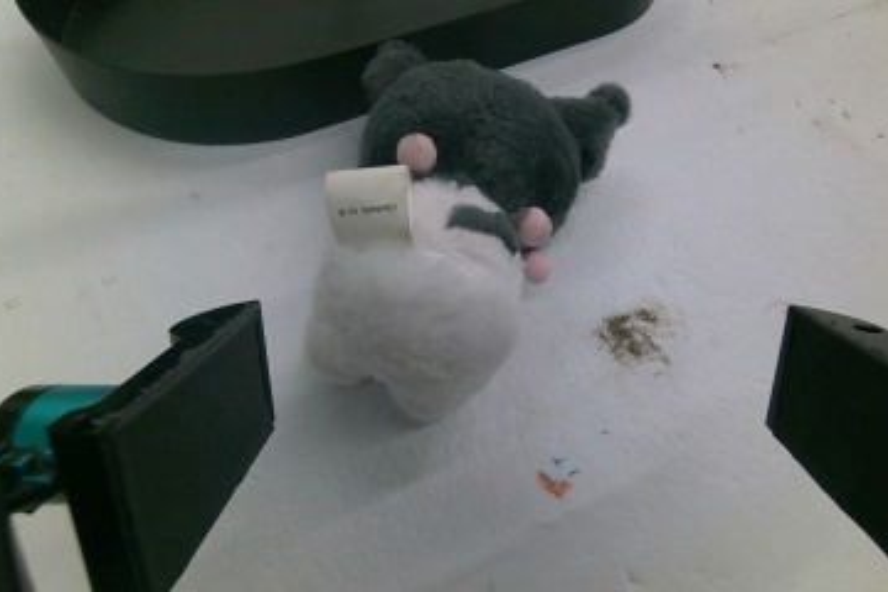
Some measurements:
**Question:** Determine if the grey plush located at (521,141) sits right or left of the white label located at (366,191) in the picture.
1) right
2) left
**Answer:** 1

**Question:** Is the white label narrow enough for fingers limited to a 4 centimetres opening?
1) No
2) Yes
**Answer:** 2

